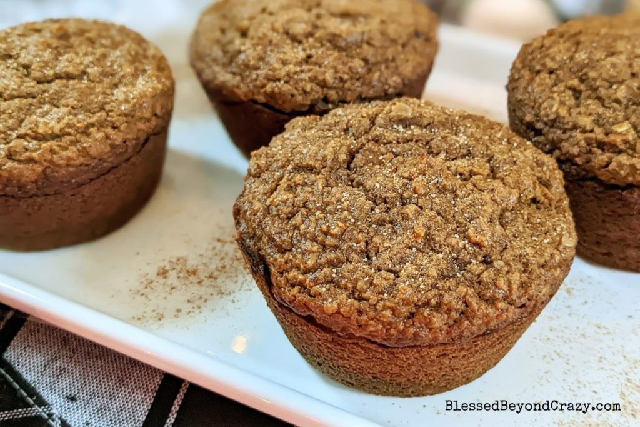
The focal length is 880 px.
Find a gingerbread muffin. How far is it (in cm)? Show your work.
Location: (405, 241)
Edge pixels: (236, 223), (571, 259)
Size in the image = √((571 − 236)² + (259 − 223)²) = 337 px
True size ≈ 7.2 cm
Distance = focal length × true size ÷ size in the image = 880 × 7.2 ÷ 337 = 18.8 cm
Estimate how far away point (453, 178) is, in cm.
19.4
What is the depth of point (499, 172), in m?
0.196
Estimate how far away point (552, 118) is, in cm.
21.2
